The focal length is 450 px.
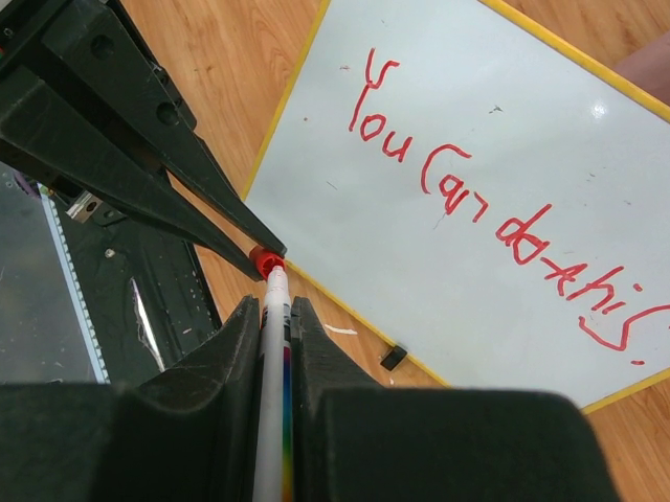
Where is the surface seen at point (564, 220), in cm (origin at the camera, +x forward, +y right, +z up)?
(31.1, 15.1, 2.0)

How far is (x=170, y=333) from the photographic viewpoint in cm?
44.8

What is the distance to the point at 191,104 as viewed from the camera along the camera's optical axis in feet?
1.657

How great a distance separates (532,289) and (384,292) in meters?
0.120

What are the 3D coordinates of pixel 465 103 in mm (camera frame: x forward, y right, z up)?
(300, 84, 96)

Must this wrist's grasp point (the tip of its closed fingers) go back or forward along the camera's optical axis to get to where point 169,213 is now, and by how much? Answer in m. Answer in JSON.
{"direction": "forward", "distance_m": 0.026}

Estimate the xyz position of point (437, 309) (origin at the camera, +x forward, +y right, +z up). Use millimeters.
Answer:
(393, 86, -50)

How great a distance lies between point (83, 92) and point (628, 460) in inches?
21.62

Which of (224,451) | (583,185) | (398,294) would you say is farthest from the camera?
(398,294)

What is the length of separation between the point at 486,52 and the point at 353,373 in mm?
257

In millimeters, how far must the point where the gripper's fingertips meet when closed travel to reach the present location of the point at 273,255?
55

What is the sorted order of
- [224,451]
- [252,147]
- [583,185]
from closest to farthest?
[224,451] < [583,185] < [252,147]

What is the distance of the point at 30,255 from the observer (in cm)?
45.0

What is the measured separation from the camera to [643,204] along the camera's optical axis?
0.287 m

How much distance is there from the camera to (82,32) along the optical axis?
5.08 inches

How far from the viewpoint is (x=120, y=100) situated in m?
0.148

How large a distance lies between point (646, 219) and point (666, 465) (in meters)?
0.312

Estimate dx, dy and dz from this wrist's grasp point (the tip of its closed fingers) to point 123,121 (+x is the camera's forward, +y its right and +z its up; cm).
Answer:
(0.8, -5.8, 6.6)

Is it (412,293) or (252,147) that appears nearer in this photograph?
(412,293)

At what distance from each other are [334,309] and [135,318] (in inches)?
8.06

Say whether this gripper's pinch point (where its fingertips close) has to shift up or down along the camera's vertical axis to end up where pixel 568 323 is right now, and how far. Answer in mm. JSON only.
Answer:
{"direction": "down", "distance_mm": 35}

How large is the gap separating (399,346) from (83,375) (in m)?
0.315

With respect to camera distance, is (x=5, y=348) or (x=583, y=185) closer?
(x=583, y=185)

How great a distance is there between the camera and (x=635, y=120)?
0.875 feet

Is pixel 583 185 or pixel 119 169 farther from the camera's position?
pixel 583 185

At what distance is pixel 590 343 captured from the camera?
34.8cm

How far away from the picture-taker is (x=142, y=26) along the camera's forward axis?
520 millimetres
